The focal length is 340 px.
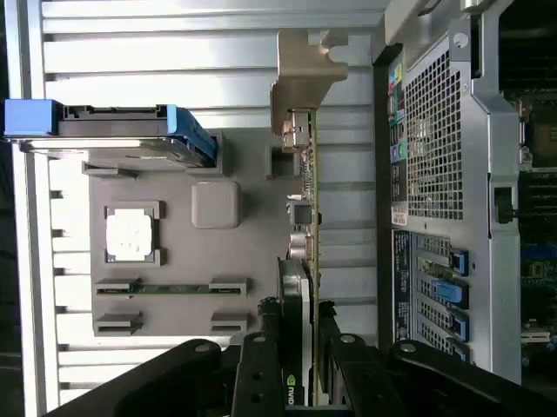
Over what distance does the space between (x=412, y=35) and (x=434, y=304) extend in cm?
22.7

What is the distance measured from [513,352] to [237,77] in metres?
0.32

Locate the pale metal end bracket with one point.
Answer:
(305, 75)

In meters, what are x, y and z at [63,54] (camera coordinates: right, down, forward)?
(-0.219, -0.162, 0.345)

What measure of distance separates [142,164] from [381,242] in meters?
0.23

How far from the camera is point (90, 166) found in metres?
0.30

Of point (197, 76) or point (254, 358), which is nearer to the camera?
point (254, 358)

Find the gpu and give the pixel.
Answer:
(307, 208)

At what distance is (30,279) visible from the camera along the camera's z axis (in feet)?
1.15

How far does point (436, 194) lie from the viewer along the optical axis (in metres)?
0.24

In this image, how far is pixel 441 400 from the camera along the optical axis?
90mm

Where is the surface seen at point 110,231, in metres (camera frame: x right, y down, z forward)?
(-0.160, 0.018, 0.327)

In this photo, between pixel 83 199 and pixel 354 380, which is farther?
pixel 83 199

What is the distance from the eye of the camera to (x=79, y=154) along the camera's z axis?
0.23 m

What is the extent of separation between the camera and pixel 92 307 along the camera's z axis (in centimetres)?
34.5

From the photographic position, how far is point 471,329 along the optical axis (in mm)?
203

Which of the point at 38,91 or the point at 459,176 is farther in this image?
the point at 38,91

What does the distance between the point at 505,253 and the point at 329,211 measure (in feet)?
0.60

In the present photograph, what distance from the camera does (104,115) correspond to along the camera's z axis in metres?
0.19
